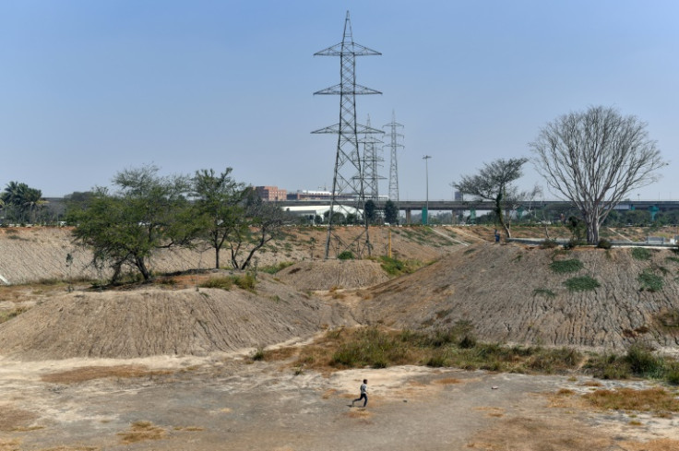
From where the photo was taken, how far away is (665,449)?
20.9 metres

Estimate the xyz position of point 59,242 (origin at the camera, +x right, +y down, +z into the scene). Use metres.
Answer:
(-37.51, 2.22, 79.31)

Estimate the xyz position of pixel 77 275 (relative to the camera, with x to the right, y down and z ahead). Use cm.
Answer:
(-3170, 604, 7175)

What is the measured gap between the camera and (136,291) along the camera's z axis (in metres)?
40.9

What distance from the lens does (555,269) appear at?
152 feet

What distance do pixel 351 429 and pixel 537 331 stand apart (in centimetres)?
2050

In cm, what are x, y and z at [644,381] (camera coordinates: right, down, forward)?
(1573, 805, 3055)

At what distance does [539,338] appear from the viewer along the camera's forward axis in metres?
39.1

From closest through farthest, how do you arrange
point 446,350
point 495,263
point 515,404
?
point 515,404 → point 446,350 → point 495,263

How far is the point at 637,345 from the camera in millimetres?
36406

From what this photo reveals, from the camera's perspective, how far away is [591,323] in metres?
39.5

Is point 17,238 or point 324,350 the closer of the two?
point 324,350

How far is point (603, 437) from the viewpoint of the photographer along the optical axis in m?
22.4

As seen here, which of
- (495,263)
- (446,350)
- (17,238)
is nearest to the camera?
(446,350)

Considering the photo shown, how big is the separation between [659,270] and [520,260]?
1028 cm

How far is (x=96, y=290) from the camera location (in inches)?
1821

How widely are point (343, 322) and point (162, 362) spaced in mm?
18204

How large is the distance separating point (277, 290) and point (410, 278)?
14.9 meters

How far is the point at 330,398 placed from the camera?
92.0ft

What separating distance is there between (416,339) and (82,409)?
73.4ft

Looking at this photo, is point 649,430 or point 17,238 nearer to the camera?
point 649,430

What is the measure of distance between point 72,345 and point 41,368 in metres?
2.77

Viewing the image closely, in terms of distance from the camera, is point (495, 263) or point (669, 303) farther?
point (495, 263)
